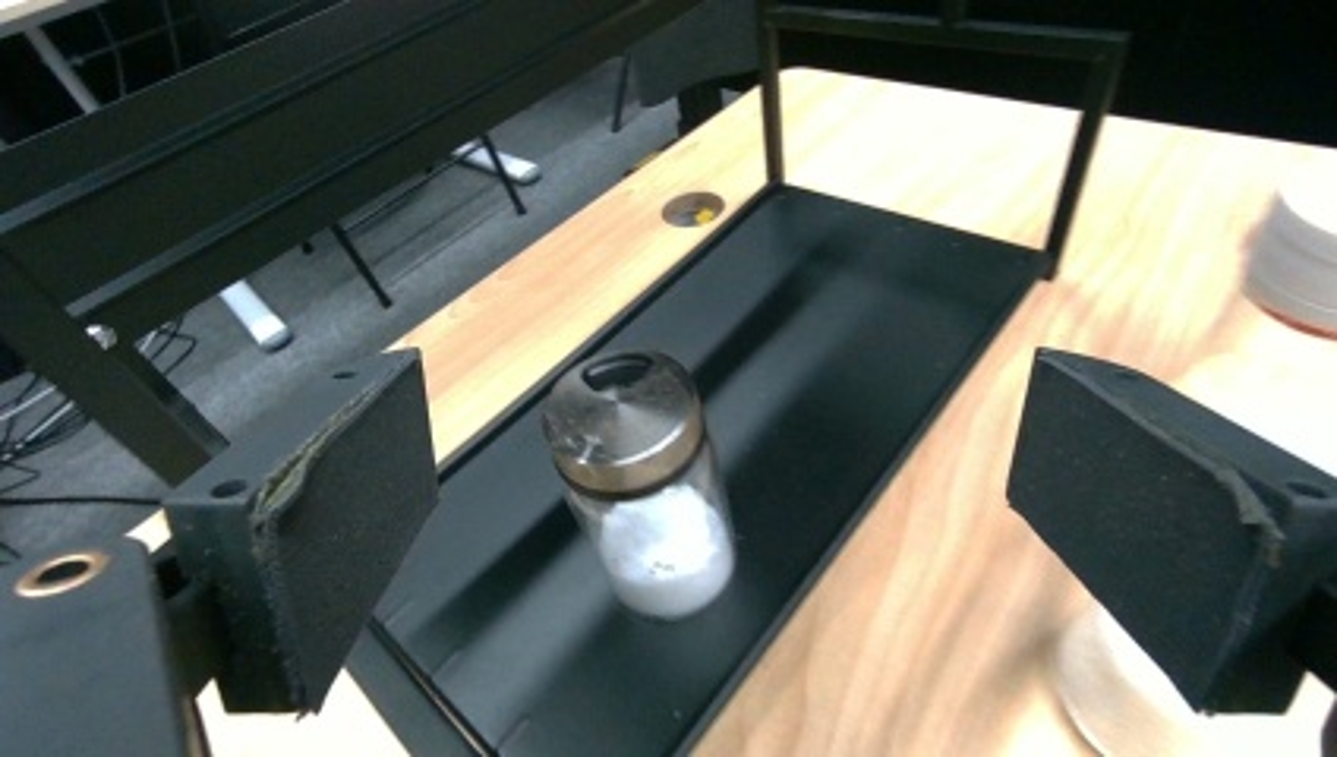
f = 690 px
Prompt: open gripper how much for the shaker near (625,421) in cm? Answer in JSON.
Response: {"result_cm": 5.0}

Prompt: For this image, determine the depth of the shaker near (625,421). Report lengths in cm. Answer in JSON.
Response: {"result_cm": 21.7}

